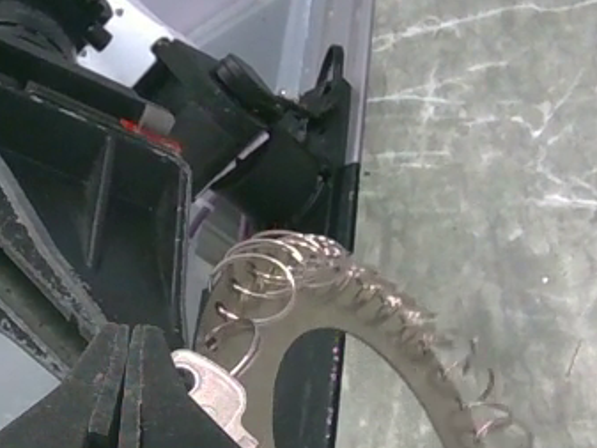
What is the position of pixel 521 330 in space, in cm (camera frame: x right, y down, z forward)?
(10.5, 5.2, 39.5)

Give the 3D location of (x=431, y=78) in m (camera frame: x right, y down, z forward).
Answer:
(0.085, -0.096, 0.537)

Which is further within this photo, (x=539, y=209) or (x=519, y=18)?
(x=519, y=18)

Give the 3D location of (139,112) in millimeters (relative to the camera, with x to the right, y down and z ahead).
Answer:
(-47, -33, 222)

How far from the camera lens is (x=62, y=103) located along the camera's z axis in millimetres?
204

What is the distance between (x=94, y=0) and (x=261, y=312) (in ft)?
0.642

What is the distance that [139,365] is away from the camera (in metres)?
0.114

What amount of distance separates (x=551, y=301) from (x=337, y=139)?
20.9 centimetres

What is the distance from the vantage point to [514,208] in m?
0.438

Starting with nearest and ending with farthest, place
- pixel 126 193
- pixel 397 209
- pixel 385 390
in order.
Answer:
pixel 126 193 → pixel 385 390 → pixel 397 209

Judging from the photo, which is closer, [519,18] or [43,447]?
[43,447]

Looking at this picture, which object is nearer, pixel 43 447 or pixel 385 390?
pixel 43 447

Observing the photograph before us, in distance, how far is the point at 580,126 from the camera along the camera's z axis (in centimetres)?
43.8

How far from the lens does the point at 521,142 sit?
0.459 m

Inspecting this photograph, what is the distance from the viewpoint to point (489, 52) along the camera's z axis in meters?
0.515

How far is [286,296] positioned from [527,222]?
0.264m

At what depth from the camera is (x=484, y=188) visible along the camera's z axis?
0.459 metres

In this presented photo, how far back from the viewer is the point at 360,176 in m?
0.531

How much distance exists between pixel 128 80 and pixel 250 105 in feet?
0.247

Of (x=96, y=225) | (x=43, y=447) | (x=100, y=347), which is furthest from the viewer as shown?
(x=96, y=225)

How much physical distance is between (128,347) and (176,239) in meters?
0.080

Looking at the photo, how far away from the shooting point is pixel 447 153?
491 millimetres

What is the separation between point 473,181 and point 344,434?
0.532 feet
